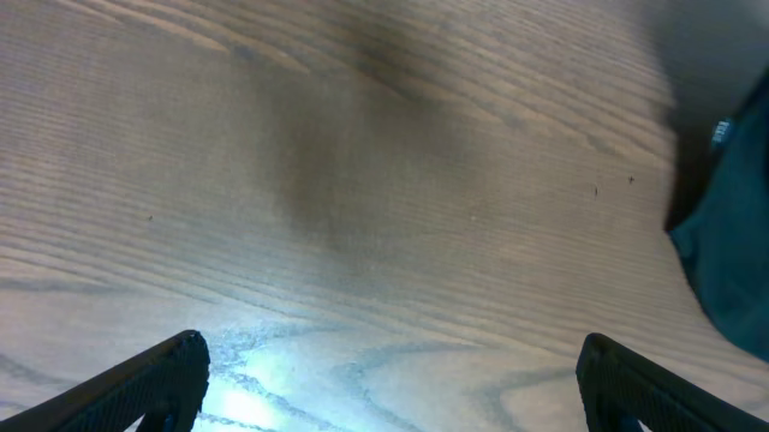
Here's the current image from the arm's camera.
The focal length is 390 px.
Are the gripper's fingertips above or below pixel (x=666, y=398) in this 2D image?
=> above
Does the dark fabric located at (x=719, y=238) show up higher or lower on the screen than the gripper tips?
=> higher
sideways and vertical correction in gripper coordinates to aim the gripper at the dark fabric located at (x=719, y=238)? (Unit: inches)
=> right by 11.3 in / down by 3.6 in
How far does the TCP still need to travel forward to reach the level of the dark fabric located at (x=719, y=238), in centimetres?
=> 22.2 cm
